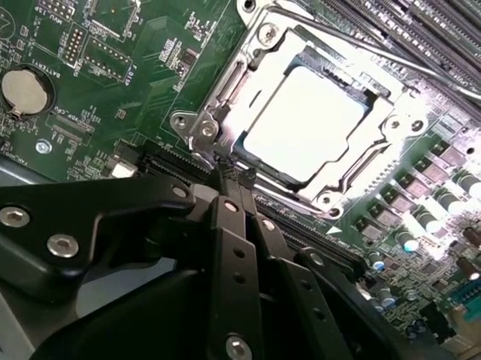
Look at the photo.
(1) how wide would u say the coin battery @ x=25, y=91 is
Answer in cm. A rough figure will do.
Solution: 2 cm
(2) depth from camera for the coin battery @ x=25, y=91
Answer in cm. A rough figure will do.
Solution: 15 cm
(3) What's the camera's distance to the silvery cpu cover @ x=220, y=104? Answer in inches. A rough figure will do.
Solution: 6 in
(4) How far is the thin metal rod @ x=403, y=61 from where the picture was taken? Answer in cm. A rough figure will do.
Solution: 14 cm
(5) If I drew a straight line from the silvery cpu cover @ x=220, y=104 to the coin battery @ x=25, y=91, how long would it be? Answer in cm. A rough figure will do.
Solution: 9 cm
